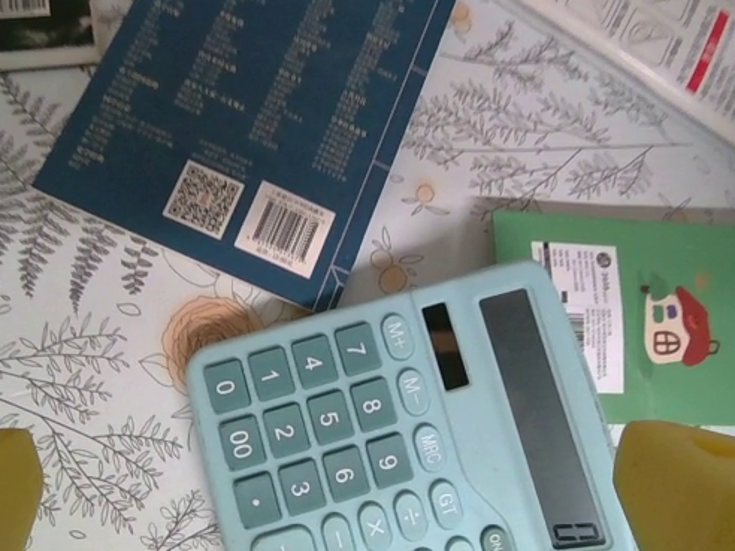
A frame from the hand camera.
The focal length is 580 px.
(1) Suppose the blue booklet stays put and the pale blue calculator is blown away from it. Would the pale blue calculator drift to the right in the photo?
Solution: yes
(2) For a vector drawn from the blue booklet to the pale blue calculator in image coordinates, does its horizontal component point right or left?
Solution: right
